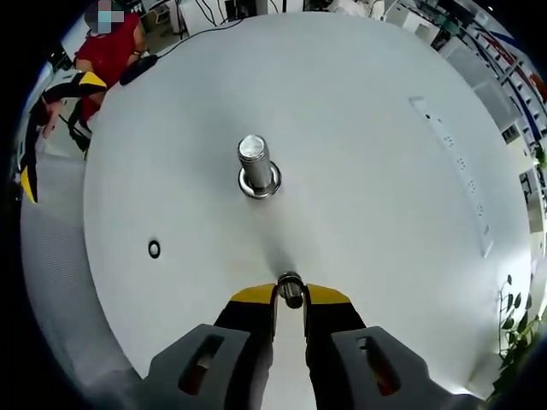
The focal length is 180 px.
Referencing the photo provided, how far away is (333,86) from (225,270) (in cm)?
25.6

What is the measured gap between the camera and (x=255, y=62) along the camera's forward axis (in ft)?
0.697

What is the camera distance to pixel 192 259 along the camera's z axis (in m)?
0.152

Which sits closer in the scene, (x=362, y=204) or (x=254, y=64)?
(x=362, y=204)

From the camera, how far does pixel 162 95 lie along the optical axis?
0.203 meters

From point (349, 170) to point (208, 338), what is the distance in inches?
6.93

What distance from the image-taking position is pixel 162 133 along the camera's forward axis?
18.4 centimetres

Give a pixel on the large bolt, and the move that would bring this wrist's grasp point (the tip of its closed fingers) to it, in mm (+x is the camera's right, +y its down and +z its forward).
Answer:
[257,166], offset (-19, -87, -15)

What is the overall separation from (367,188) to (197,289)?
0.630 feet

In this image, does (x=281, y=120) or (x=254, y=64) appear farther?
(x=254, y=64)

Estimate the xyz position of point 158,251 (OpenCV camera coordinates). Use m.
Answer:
(-0.127, 0.045, 0.153)

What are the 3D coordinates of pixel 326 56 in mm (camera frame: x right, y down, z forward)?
(77, -254, 219)

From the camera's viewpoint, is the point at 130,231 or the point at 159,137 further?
the point at 159,137

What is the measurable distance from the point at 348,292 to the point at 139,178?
0.263 meters

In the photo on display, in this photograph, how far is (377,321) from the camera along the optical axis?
0.137 meters

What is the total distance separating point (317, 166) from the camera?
172 millimetres

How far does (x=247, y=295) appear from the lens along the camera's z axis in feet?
0.288

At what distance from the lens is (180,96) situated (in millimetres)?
199
